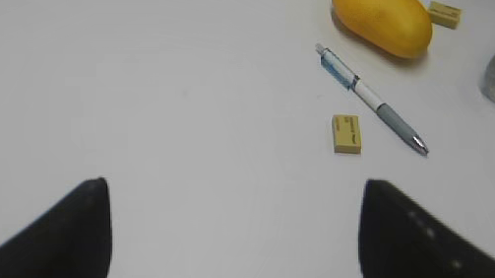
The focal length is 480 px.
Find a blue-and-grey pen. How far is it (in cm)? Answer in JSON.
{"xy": [333, 64], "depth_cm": 46.8}
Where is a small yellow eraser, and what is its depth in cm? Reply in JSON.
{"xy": [345, 130], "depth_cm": 41.2}
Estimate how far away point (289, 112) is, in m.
0.440
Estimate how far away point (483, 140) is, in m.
0.416
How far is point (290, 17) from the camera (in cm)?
52.7
